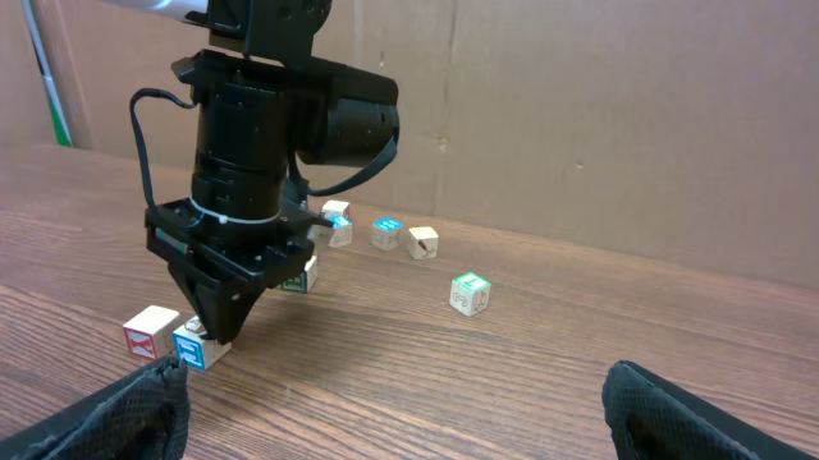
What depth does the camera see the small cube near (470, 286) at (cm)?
41.9cm.
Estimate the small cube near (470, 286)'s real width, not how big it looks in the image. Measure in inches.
Approximately 1.5in.
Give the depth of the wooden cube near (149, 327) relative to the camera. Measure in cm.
It's 33.3cm away.
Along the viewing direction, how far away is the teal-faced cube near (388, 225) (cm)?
About 53.6cm from the camera.
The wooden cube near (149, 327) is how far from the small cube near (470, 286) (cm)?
It comes to 28.7cm.
